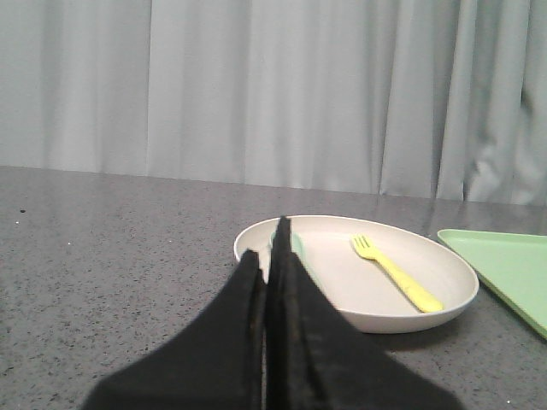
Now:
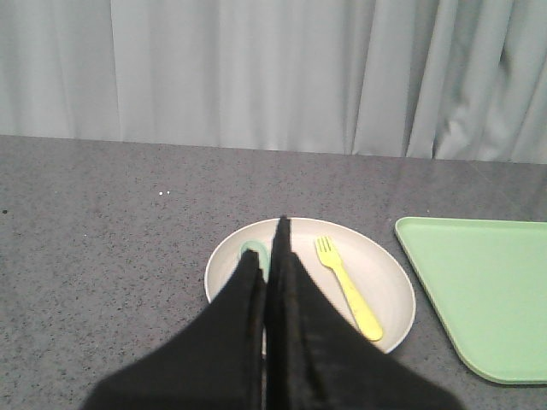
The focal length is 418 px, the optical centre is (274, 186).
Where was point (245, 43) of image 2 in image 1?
[273, 81]
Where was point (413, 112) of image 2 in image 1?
[439, 150]
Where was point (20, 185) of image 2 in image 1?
[42, 198]
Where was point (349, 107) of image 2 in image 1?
[374, 144]
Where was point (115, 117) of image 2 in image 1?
[143, 152]
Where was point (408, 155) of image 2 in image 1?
[439, 197]
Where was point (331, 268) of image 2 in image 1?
[372, 259]
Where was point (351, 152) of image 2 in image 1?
[378, 192]
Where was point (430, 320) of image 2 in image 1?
[495, 307]
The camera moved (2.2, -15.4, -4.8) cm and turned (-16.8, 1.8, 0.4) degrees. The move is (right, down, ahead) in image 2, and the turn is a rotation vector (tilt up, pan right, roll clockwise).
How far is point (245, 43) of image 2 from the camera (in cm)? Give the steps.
In image 1: (273, 81)
Lens distortion: small
With the camera's turn undone = (273, 81) rotated by (16.8, -1.8, -0.4) degrees = (257, -64)
Disparity in y = -64 - 43 = -107 px
Pixels from centre = -64 - 186 = -250 px
Depth = (focal length * move down - pixels from centre * move ahead) / disparity = (418 * (-15.4) - (-250) * (-4.8)) / (-107) = (-6437.2 - 1200) / (-107) = -7637.2 / (-107) = 71.4 cm
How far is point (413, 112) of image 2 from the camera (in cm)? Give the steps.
In image 1: (439, 150)
Lens distortion: small
With the camera's turn undone = (439, 150) rotated by (16.8, -1.8, -0.4) degrees = (434, 20)
Disparity in y = 20 - 112 = -92 px
Pixels from centre = 20 - 186 = -166 px
Depth = (focal length * move down - pixels from centre * move ahead) / disparity = (418 * (-15.4) - (-166) * (-4.8)) / (-92) = (-6437.2 - 796.8) / (-92) = -7234 / (-92) = 78.6 cm
